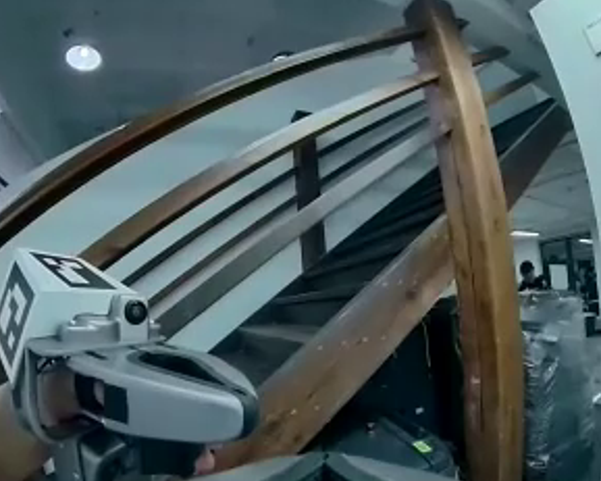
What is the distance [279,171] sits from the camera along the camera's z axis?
2.427 m

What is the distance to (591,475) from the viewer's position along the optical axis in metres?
0.999

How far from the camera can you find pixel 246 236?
2.200 metres

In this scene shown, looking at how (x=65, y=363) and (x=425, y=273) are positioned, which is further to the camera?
(x=425, y=273)

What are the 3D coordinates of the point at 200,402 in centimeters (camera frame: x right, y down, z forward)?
(-4.7, 7.2, 12.8)

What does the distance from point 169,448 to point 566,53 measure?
1248 mm

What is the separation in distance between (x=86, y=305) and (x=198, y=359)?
0.078 m

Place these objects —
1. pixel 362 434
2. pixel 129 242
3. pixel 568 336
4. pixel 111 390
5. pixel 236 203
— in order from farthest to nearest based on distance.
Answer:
1. pixel 236 203
2. pixel 568 336
3. pixel 362 434
4. pixel 129 242
5. pixel 111 390

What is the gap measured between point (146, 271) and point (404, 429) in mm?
1810

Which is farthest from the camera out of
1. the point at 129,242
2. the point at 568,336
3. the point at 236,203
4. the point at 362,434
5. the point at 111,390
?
the point at 236,203

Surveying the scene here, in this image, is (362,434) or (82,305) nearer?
(82,305)

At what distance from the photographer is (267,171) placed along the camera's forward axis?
239.5 centimetres

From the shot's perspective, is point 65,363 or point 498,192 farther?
point 498,192

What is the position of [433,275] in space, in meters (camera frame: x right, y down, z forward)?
(0.449, 0.110, 1.001)

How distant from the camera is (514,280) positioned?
3.081ft

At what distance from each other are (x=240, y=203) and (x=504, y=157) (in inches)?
65.79

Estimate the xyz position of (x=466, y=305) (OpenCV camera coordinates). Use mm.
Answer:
(579, 210, 984)

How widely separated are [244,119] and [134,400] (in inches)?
99.33

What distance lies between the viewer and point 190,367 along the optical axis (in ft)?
0.590

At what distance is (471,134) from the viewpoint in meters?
1.009

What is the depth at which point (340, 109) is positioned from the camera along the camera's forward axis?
88.7 centimetres

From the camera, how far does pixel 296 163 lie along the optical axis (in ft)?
8.028

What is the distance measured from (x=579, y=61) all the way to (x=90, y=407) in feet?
4.042
